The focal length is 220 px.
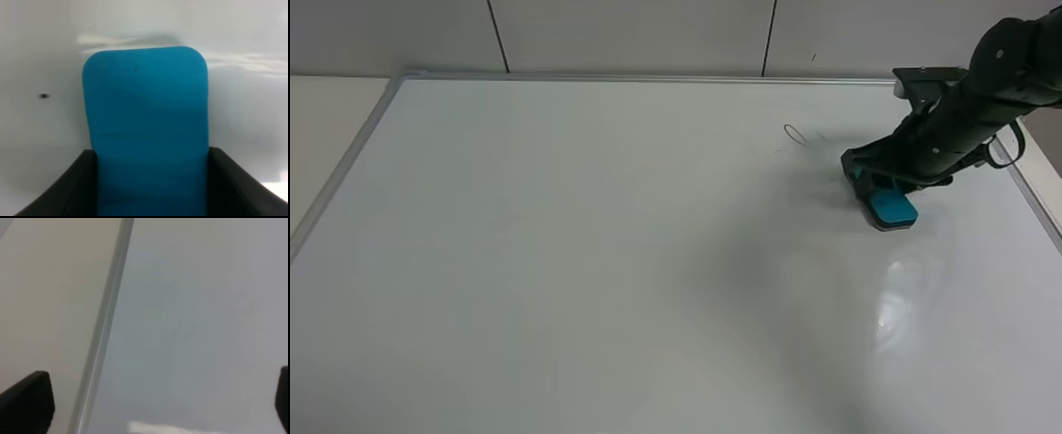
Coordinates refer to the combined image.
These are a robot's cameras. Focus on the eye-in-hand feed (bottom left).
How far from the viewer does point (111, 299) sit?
1.187ft

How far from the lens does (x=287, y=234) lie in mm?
433

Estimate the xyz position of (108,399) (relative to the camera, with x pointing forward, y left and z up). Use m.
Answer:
(0.297, 0.045, -0.110)

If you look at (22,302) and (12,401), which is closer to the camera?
(12,401)

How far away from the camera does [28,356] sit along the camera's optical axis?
0.318 meters

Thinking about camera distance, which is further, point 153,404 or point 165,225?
point 165,225

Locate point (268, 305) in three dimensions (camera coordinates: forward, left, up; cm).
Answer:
(36.2, -20.2, 1.8)

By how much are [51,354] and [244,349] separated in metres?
0.281

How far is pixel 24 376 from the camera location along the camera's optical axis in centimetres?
30.7

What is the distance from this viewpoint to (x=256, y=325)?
1.138ft

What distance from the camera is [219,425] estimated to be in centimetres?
28.6

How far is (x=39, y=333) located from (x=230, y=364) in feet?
0.929

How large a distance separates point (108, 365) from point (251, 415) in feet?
0.658

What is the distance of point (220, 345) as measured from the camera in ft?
1.091

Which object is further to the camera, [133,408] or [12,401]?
[133,408]

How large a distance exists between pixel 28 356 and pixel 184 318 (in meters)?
0.236

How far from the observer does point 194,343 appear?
333 mm

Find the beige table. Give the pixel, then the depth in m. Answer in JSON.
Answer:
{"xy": [45, 285], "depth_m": 0.368}
